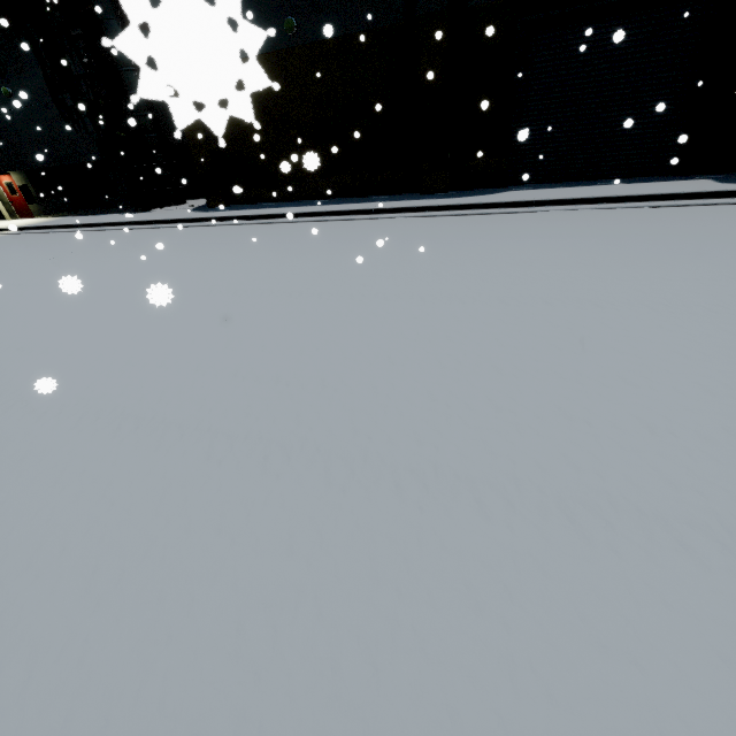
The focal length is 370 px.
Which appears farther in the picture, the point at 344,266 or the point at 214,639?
the point at 344,266

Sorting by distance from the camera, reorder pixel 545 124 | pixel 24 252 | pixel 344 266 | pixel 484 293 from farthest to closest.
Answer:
pixel 24 252, pixel 545 124, pixel 344 266, pixel 484 293

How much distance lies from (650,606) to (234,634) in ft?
8.04

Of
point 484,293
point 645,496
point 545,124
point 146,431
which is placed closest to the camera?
point 645,496

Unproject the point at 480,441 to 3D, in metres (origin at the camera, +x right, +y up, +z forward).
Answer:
(1.02, -0.66, 3.33)

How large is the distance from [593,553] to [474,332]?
3.12 meters

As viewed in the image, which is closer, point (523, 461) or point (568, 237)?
point (523, 461)

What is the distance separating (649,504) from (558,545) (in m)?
0.80

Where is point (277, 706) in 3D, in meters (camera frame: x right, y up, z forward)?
(-0.47, -1.77, 1.92)

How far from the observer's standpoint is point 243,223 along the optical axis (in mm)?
13930

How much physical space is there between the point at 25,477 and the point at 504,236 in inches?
372

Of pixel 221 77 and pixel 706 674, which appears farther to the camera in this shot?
pixel 706 674

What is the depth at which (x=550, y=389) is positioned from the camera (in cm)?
384

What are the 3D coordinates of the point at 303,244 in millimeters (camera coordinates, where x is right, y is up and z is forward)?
(-1826, 3475, 10344)

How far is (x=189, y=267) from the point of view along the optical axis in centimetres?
956

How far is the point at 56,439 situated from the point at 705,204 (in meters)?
13.9

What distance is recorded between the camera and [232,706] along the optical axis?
6.35 feet

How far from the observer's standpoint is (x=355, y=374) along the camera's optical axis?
4.47 meters

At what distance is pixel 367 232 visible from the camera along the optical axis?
35.1 feet

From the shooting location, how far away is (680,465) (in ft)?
9.46

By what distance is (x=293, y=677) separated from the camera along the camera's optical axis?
6.60 feet

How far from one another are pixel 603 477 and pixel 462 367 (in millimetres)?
1856

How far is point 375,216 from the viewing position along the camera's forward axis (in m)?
12.2
